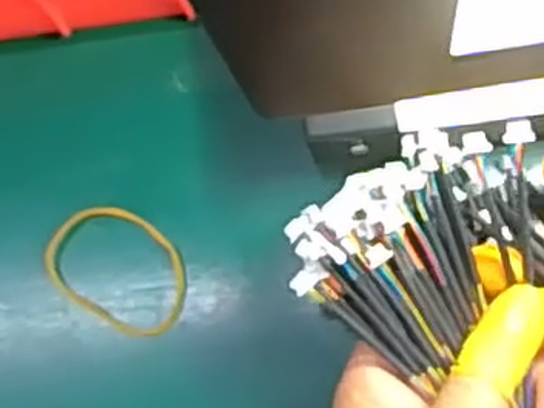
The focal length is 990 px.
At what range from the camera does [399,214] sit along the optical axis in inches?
11.59

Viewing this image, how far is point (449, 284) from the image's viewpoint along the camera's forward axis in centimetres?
29.8

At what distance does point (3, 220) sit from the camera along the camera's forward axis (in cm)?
37.8

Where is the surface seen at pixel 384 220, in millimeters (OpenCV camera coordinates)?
(34, 5, 295)

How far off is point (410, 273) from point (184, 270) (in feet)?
0.332

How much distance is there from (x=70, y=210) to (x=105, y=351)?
5.4 centimetres

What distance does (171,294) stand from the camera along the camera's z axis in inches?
14.38

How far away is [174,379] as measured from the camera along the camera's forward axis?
1.184 feet

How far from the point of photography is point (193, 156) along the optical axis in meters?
0.375

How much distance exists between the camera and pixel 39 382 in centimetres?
36.9

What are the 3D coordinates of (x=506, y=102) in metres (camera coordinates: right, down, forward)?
(0.073, -0.032, 0.304)

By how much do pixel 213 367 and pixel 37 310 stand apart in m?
0.068

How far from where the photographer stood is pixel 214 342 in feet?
1.181

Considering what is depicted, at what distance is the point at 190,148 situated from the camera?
0.376 m

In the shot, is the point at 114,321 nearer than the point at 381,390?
No

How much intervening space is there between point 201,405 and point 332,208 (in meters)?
0.098

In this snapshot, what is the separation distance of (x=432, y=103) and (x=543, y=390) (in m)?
0.093

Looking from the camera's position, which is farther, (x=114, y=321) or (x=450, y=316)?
(x=114, y=321)

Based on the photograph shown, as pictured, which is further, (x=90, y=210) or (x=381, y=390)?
(x=90, y=210)

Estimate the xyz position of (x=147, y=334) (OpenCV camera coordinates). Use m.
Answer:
(-0.045, 0.047, 0.366)

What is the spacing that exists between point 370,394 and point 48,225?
14.3cm
